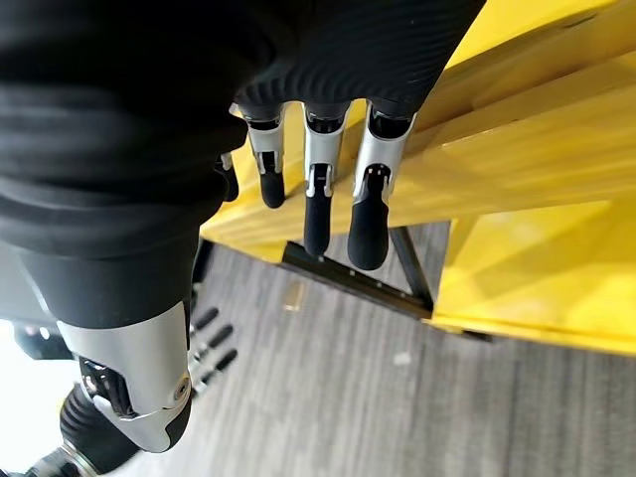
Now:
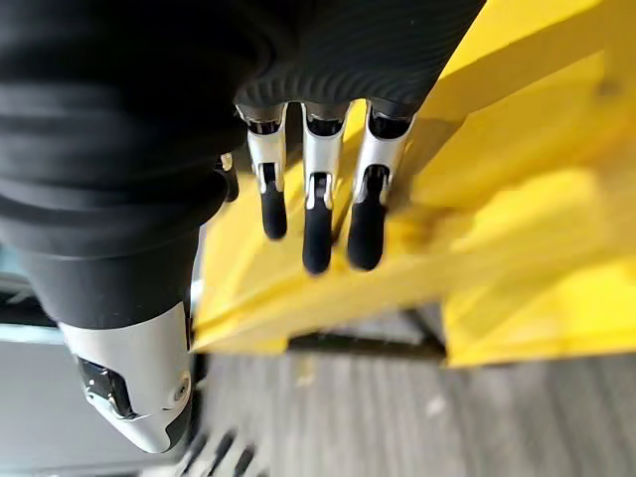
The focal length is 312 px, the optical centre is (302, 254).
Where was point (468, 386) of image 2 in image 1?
[440, 347]
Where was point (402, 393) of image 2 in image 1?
[377, 339]
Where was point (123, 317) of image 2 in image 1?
on the gripper
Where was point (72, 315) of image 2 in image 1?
on the gripper
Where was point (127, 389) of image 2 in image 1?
on the gripper
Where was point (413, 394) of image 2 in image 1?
[387, 343]
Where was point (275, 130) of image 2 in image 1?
on the gripper
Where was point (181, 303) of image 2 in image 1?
on the gripper
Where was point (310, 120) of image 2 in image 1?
on the gripper
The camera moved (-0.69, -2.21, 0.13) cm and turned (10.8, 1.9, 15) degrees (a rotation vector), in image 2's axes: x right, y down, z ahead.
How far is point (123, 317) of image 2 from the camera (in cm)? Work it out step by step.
Match in image 1: it moves with the camera, so can't triangulate
Estimated depth ≈ 6.8 cm
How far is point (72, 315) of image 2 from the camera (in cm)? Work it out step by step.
Match in image 1: it moves with the camera, so can't triangulate
Estimated depth ≈ 6.5 cm
